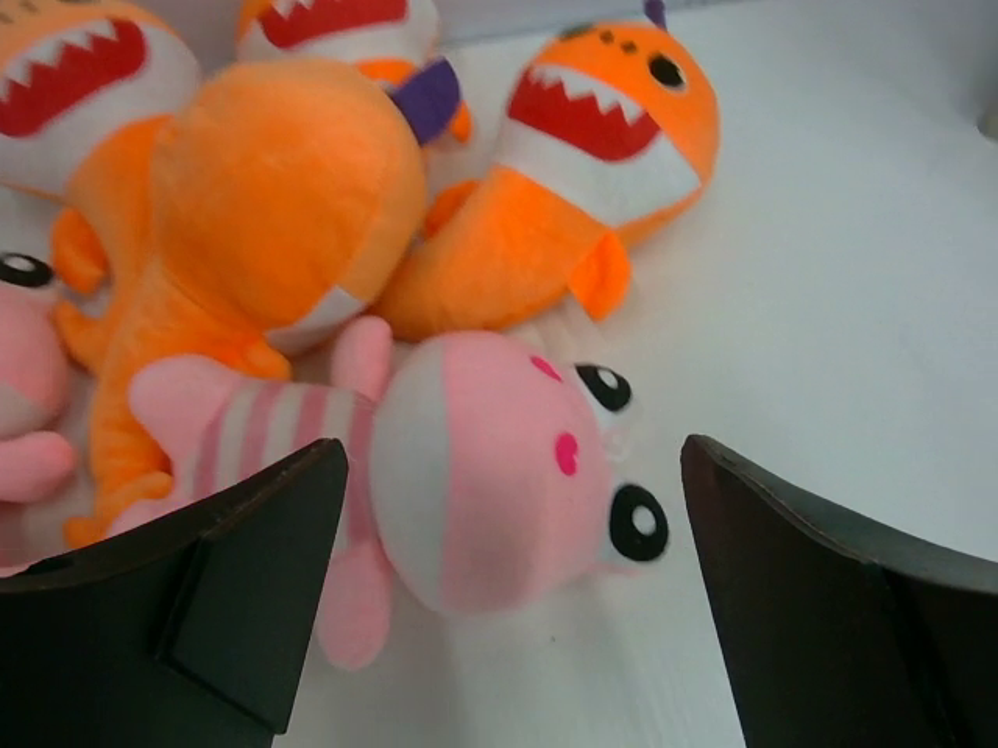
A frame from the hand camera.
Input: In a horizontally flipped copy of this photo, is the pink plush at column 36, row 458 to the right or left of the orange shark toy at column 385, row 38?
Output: right
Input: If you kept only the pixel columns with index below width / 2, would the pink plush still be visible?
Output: yes
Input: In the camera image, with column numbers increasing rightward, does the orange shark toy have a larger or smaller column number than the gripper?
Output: smaller
